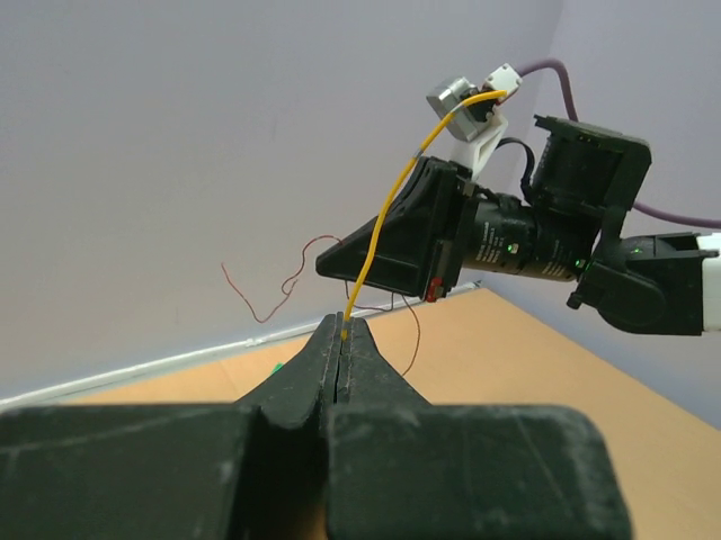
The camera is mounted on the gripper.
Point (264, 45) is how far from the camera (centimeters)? 51.4cm
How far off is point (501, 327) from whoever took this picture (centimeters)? 83.9cm
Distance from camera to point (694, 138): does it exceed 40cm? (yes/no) Yes
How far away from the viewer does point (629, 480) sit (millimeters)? 551mm
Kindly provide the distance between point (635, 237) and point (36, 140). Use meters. 0.556m
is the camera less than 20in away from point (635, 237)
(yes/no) Yes
